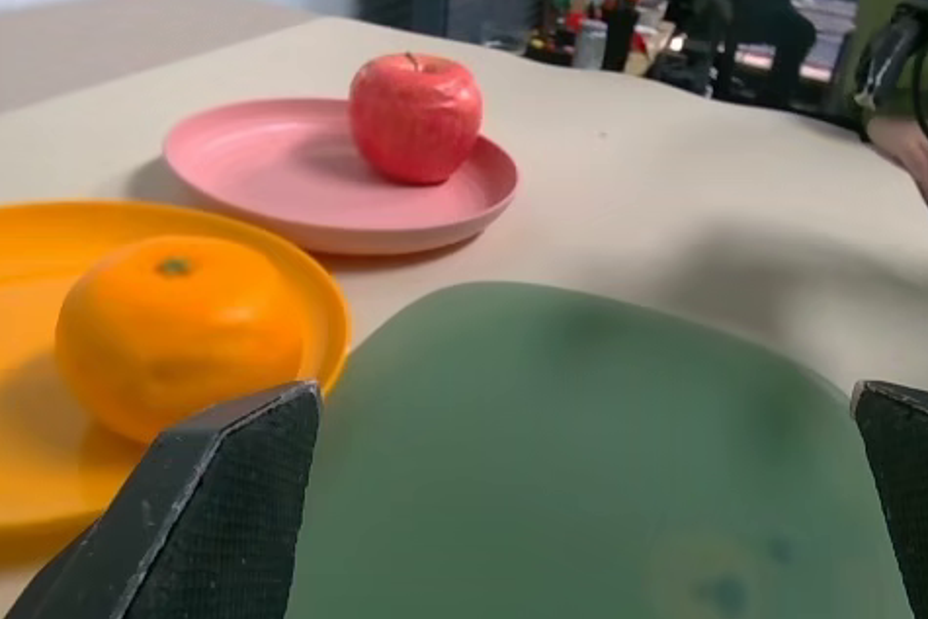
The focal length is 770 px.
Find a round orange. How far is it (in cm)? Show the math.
Location: (178, 327)
Endpoints: (63, 374), (283, 281)
Size in the image = √((283 - 63)² + (374 - 281)²) = 239 px
Real size ≈ 7.1 cm
Distance from the camera = focal length · real size / size in the image = 770 · 7.1 / 239 = 22.9 cm
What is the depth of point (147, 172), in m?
0.43
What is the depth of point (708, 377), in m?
0.33
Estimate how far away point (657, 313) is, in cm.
37.3
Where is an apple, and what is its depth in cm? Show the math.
Location: (413, 108)
Endpoints: (350, 119), (481, 119)
Size in the image = 481 - 350 = 131 px
Real size ≈ 7.6 cm
Distance from the camera = focal length · real size / size in the image = 770 · 7.6 / 131 = 44.7 cm
